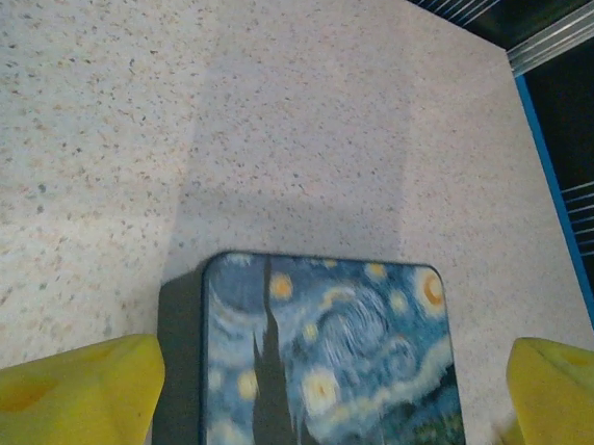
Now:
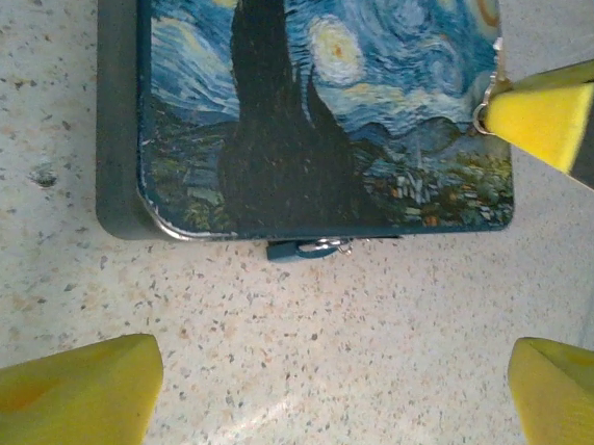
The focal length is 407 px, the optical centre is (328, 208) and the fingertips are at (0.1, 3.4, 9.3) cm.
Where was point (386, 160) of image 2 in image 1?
out of view
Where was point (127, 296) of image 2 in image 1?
out of view
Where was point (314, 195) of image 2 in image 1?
out of view
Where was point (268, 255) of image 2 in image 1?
out of view
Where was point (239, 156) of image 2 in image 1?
out of view
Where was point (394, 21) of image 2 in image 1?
[361, 344]
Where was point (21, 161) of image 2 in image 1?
out of view
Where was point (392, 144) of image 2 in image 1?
[362, 444]
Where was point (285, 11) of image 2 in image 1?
[286, 380]
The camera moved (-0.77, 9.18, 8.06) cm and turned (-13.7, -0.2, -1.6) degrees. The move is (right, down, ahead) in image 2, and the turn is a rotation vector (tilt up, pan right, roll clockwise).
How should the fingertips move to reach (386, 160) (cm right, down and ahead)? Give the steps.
In image 1: out of view, so can't triangulate
Estimated depth: about 14.3 cm
Right of the camera = (x - centre x) * depth / focal length = (386 - 328) * 14.3 / 407 = 2.0 cm
Down from the camera = (y - centre y) * depth / focal length = (160 - 208) * 14.3 / 407 = -1.7 cm
Offset = (right, down, depth) - fingertips = (2.0, -1.7, 14.3) - (0.1, 3.4, 9.3) = (1.9, -5.1, 5.0) cm
Would closing now pinch that exact spot? no
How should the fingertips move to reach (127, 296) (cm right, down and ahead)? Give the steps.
In image 1: out of view, so can't triangulate
Estimated depth: about 15.5 cm
Right of the camera: about -7.8 cm
Down from the camera: about 3.4 cm
Offset = (right, down, depth) - fingertips = (-7.8, 3.4, 15.5) - (0.1, 3.4, 9.3) = (-7.9, 0.0, 6.2) cm
Would closing now pinch that exact spot? no
